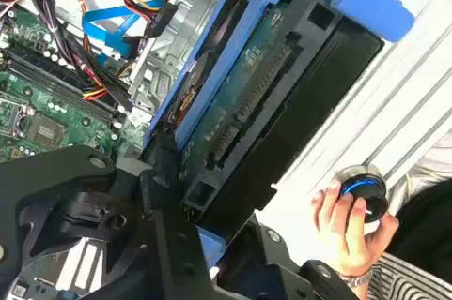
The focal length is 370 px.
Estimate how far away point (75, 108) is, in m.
0.449
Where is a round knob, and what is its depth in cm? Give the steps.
Location: (362, 181)
Opposite edges: (355, 165), (373, 221)
Size in the image = √((373 − 355)² + (221 − 165)²) = 59 px
Physical size ≈ 7.7 cm
Depth = focal length × physical size / size in the image = 370 × 7.7 / 59 = 48.3 cm
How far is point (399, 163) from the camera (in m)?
0.502
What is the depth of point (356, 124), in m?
0.475
